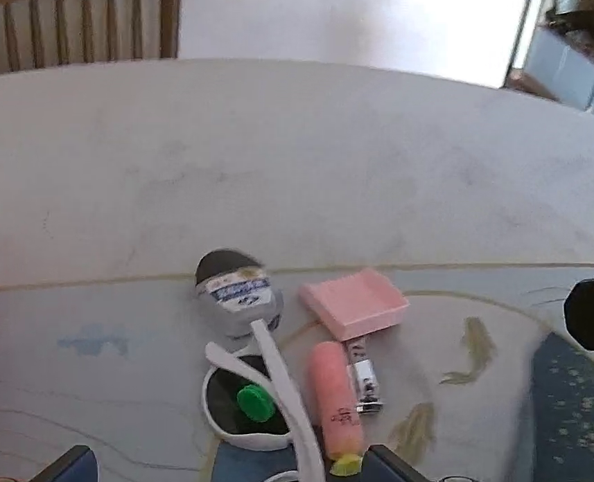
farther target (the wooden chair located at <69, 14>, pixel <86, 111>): wooden chair located at <69, 14>
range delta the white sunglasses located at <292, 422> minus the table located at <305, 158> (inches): -7.0
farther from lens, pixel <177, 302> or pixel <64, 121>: pixel <64, 121>
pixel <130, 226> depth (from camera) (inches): 11.5
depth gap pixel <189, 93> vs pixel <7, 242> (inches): 6.1
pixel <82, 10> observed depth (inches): 36.5
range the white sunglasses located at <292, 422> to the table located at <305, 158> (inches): 8.6
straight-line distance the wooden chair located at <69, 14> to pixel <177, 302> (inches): 36.7
